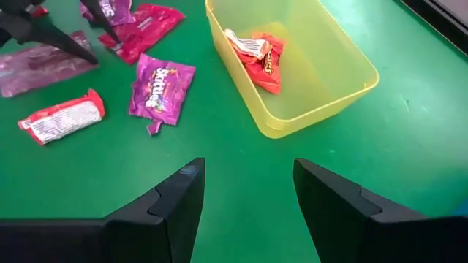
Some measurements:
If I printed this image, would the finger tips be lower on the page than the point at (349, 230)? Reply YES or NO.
NO
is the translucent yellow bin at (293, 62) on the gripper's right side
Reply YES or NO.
YES
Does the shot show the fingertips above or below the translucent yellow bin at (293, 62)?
below
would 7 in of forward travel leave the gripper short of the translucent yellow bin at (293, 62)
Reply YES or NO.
YES
